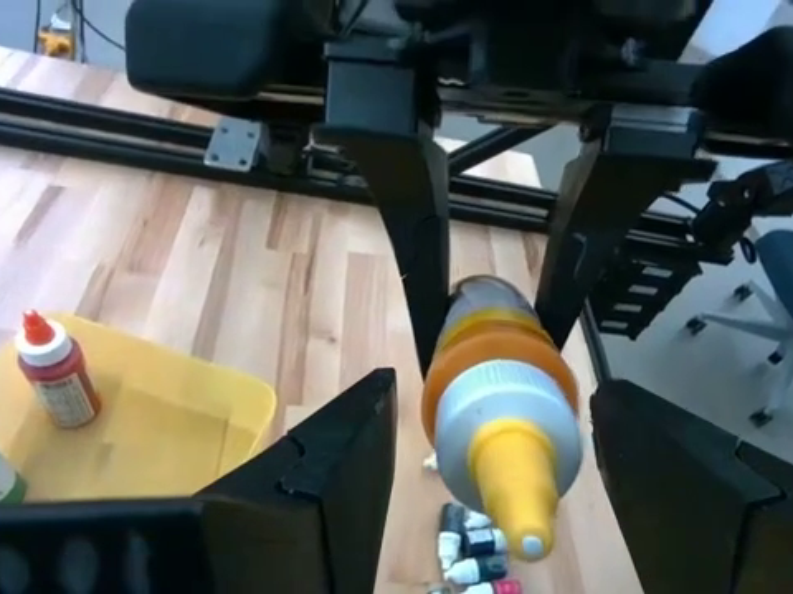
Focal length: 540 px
Would swinging the camera left bring the red bottle @ (x=55, y=370) closer to the middle of the image? -> yes
Seen from the camera, does reaching the red bottle @ (x=55, y=370) from its left put the hand between the orange bottle @ (x=496, y=405) and the red bottle @ (x=55, y=370)? -> no
If the camera rolled a full turn around its lens axis, which side of the image would the tray @ (x=167, y=411) be on, right or left? -> left
Relative to the orange bottle @ (x=496, y=405), does the red bottle @ (x=55, y=370) belong to the background or the foreground of the shot? -> the background
By the rule that equal-sized things look smaller with distance, which of two equal-sized objects at these positions would seem smallest, the red bottle @ (x=55, y=370) or the orange bottle @ (x=496, y=405)? -> the red bottle
